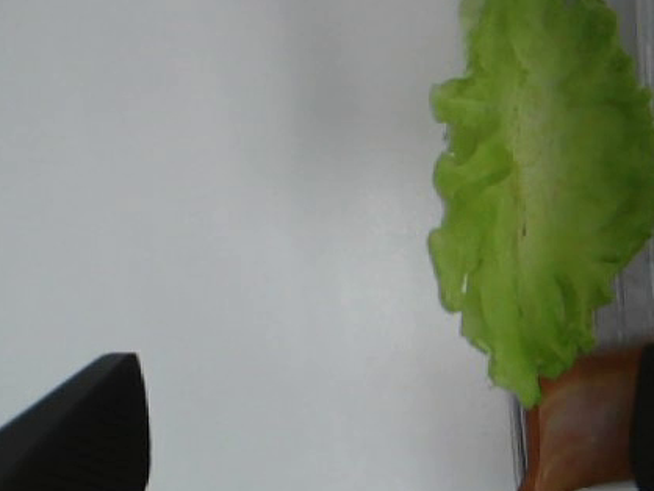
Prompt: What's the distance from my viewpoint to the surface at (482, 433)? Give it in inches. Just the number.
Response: 10.3

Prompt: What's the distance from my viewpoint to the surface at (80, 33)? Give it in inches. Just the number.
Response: 9.8

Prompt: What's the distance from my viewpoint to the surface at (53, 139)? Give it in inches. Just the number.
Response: 10.2

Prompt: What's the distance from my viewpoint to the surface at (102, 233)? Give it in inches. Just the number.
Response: 10.4

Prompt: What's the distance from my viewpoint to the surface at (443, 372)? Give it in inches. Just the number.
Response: 10.2

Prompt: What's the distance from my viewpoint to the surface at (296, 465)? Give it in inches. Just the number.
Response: 10.8

